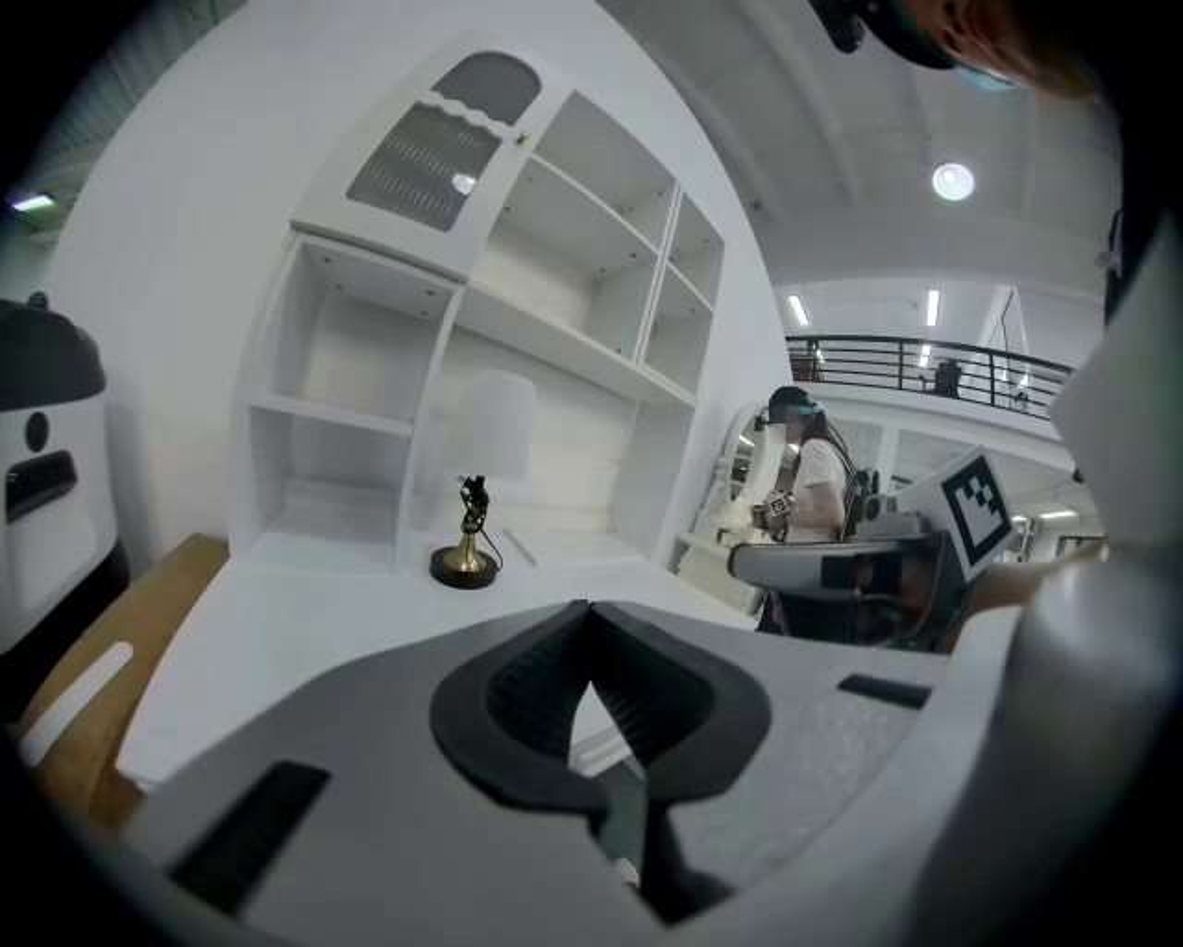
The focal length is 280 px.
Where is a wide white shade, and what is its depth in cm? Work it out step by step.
Location: (490, 430)
Edge pixels: (483, 474), (497, 371)
Span in pixels = √((497 − 483)² + (474 − 371)²) = 104 px
Real span ≈ 16.5 cm
Distance = focal length × real span ÷ span in pixels = 280 × 16.5 ÷ 104 = 44.4 cm
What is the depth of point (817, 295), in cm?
361.9
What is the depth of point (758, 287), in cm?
144.9
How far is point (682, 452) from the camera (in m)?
0.82
